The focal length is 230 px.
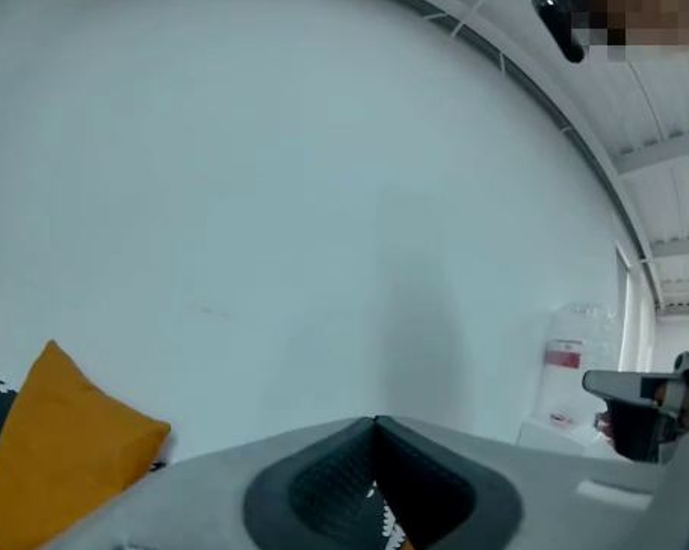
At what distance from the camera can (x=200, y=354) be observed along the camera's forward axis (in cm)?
41.3

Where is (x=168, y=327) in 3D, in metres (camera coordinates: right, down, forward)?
(-0.360, 0.093, 0.406)

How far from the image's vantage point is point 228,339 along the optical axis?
0.43 m

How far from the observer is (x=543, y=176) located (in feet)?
2.77

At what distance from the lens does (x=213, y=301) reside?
0.44 metres

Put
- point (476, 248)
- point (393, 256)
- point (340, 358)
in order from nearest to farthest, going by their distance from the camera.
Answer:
point (340, 358) < point (393, 256) < point (476, 248)

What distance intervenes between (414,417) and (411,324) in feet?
0.83

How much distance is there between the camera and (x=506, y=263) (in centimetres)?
66.4

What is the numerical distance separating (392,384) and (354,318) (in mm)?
191

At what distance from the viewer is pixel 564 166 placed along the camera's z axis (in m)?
0.97

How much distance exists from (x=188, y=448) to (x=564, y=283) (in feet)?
4.76

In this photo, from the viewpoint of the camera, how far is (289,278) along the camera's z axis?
0.48 metres

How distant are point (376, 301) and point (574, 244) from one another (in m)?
1.19

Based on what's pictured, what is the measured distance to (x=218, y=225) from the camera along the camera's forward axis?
1.522 feet

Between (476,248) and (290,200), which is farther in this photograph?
(476,248)

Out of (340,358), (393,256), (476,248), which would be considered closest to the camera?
(340,358)

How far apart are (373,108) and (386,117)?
4.5 centimetres

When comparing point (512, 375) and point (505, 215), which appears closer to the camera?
point (512, 375)

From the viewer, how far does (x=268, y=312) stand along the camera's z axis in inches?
18.14

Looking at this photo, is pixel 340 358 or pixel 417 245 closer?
pixel 340 358

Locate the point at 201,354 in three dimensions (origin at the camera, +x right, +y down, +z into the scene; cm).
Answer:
(-29.3, 15.0, 41.4)

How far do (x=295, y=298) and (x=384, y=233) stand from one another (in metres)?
0.26

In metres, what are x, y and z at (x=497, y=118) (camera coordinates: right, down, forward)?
(0.653, -0.737, 0.808)
